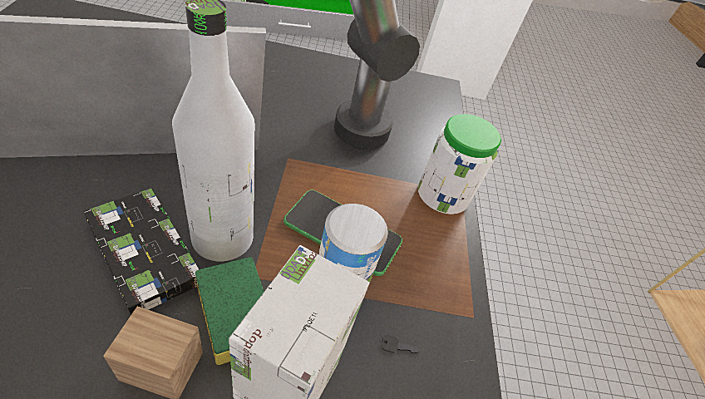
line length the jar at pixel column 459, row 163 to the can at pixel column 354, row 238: 21.2 cm
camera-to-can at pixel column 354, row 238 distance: 44.2 cm
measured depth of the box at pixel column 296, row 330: 31.4 cm
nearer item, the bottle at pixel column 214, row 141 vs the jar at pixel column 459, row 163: The bottle
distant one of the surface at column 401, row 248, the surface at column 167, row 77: The surface at column 401, row 248
